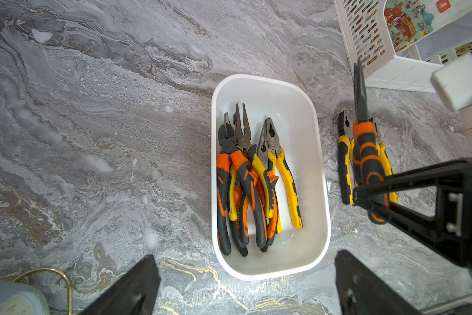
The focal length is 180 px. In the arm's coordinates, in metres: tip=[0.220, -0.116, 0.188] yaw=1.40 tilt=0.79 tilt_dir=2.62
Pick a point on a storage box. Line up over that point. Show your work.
Storage box: pixel (268, 82)
Going straight down, the gripper lands at: (212, 232)
Gap right in the image ≈ 0.072 m
Gap up in the image ≈ 0.190 m
Image right, in the arm's axes = (cos(yaw), sin(yaw)) = (cos(1.40), sin(1.40)) = (0.170, 0.985)
Image up, in the arm's axes = (-sin(yaw), cos(yaw)) = (-0.985, 0.170)
Move = gap right × image right + gap up × image up = 0.072 × (0.170, 0.985) + 0.190 × (-0.985, 0.170) = (-0.175, 0.103) m
New position = tip + move = (0.220, -0.116) + (-0.175, 0.103) = (0.045, -0.013) m
Distance to move = √((-0.175)² + 0.103²) = 0.203 m
Already lined up (within 0.02 m)? 0.203 ≥ 0.02, so no
